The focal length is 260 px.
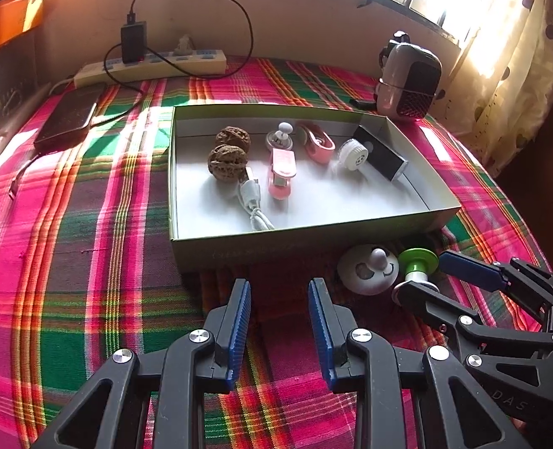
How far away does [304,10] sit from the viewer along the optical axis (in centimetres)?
38.6

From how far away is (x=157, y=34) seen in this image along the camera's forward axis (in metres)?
0.351

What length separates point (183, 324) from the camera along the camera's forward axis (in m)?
0.131

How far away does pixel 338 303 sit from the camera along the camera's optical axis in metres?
0.157

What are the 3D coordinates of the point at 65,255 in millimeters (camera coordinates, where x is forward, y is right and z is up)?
(135, -147, -22)

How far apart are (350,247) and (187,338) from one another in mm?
132

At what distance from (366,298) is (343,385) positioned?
0.342 feet

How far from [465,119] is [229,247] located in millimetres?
821

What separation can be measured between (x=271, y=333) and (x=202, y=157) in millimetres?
156

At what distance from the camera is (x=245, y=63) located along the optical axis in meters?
0.414

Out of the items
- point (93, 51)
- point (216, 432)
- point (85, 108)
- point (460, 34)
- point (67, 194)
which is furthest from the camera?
point (460, 34)

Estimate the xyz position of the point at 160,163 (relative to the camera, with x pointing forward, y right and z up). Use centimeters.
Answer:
(20.4, -10.0, 5.2)

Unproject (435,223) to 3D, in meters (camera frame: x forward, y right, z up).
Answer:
(0.201, 0.143, 0.000)

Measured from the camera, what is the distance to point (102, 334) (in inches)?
4.48

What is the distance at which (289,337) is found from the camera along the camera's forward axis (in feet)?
0.453

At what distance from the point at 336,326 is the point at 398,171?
20.5cm

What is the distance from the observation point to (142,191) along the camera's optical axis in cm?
18.3

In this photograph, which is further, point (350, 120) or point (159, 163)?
point (350, 120)

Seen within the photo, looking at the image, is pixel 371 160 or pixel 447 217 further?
pixel 371 160

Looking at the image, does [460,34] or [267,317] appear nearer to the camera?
[267,317]

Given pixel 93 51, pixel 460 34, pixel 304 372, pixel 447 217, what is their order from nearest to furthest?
pixel 304 372, pixel 447 217, pixel 93 51, pixel 460 34

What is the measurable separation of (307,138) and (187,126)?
0.382 feet

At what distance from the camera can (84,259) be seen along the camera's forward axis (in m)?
0.138
